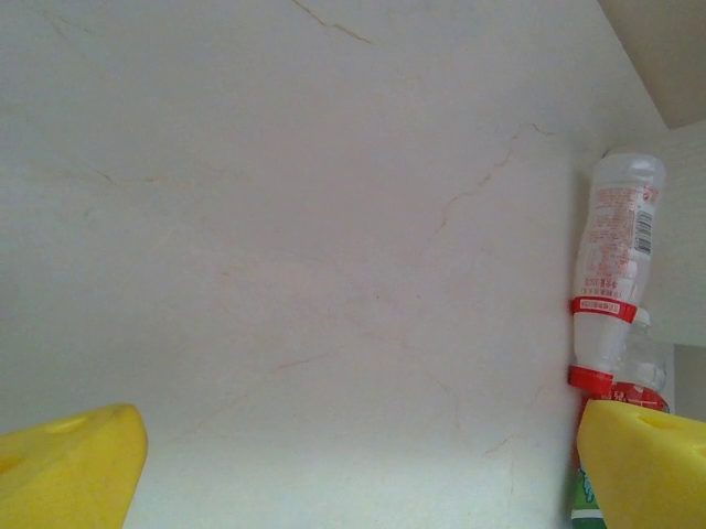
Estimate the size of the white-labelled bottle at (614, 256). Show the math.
Actual span ≈ 20.3 cm
Opposite edges: (591, 392), (632, 153)
Span in pixels = √((632 − 591)² + (392 − 153)²) = 242 px
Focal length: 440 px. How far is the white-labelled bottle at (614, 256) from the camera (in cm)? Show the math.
Depth = focal length × actual span ÷ span in pixels = 440 × 20.3 ÷ 242 = 36.9 cm
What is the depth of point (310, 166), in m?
0.196
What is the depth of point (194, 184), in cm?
15.9
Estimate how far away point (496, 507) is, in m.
0.278
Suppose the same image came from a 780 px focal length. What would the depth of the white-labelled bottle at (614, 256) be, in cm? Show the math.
Depth = focal length × actual span ÷ span in pixels = 780 × 20.3 ÷ 242 = 65.4 cm
